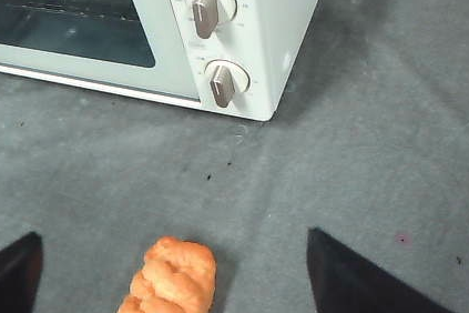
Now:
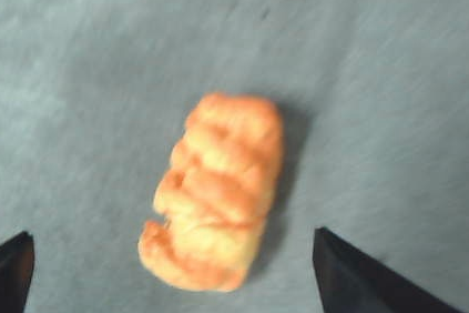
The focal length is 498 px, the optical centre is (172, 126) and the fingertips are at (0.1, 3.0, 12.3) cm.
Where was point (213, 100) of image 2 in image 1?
[168, 241]
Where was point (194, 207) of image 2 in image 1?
out of view
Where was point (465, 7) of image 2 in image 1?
[347, 191]
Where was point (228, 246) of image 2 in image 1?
out of view
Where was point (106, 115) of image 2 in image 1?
[75, 245]
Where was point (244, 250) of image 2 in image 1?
out of view
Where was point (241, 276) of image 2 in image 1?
out of view
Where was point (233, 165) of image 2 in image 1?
[179, 295]
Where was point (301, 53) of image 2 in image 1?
[232, 211]
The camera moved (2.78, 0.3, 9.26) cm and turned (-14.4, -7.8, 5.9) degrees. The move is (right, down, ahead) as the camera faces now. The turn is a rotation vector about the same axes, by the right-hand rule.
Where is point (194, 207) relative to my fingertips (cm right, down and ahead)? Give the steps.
In image 1: out of view, so can't triangulate
Depth by eye ≈ 25.2 cm
Right of the camera = (x - centre x) × depth / focal length = (194 - 172) × 25.2 / 498 = 1.1 cm
Down from the camera = (y - centre y) × depth / focal length = (207 - 126) × 25.2 / 498 = 4.1 cm
From the fingertips = (right, down, depth) - fingertips = (1.1, 4.1, 25.2) - (0.1, 3.0, 12.3) = (1.0, 1.1, 12.9) cm
Is that point where the fingertips would close? no
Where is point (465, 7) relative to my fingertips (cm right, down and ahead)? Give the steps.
In image 1: (347, 191)
Lens distortion: small
With the camera's turn undone = (347, 191) rotated by (14.4, 7.8, -5.9) degrees = (428, 42)
Parallax in x = 428 - 465 = -37 px
Pixels from centre = 428 - 172 = 256 px
Depth = (focal length × move right - pixels from centre × move ahead) / parallax = (498 × 2.78 - 256 × 9.26) / (-37) = (1384.44 - 2370.56) / (-37) = -986.12 / (-37) = 26.7 cm
Right of the camera ≈ 15.5 cm
Down from the camera ≈ -6.3 cm
From the fingertips = (right, down, depth) - fingertips = (15.5, -6.3, 26.7) - (0.1, 3.0, 12.3) = (15.4, -9.3, 14.4) cm
Is that point where the fingertips would close? no
